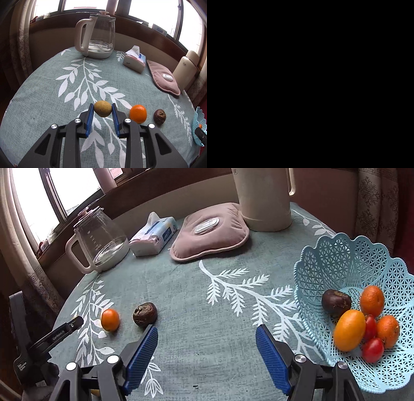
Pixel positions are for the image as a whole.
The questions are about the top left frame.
Q1. the yellow-brown round fruit located at x=102, y=108 how wide
A1. 3 centimetres

Q2. Estimate the camera's range to the yellow-brown round fruit located at x=102, y=108.
A. 11 centimetres
B. 2 centimetres
C. 1 centimetre
D. 5 centimetres
A2. A

Q3. Which is closest to the camera between the tissue pack located at x=134, y=60 and the dark wrinkled passion fruit located at x=159, y=116?
A. the tissue pack
B. the dark wrinkled passion fruit
A3. B

